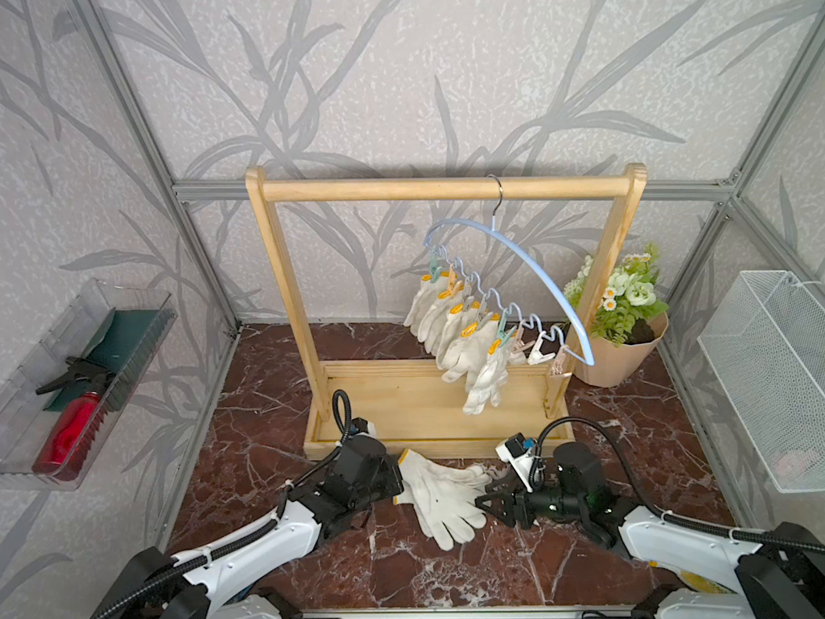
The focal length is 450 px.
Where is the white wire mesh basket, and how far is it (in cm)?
(821, 421), 62.9 cm
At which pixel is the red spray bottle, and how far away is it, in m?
(64, 450), 0.571 m
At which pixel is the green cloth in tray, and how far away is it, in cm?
(116, 349), 73.8 cm
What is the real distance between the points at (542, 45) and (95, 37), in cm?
74.3
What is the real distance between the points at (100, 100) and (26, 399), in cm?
52.3
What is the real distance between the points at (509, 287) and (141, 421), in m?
0.901
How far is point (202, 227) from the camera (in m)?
1.036
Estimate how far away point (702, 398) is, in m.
1.116
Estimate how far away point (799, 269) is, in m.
0.800
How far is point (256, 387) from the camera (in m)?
1.097
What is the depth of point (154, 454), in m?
0.932
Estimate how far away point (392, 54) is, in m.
0.787
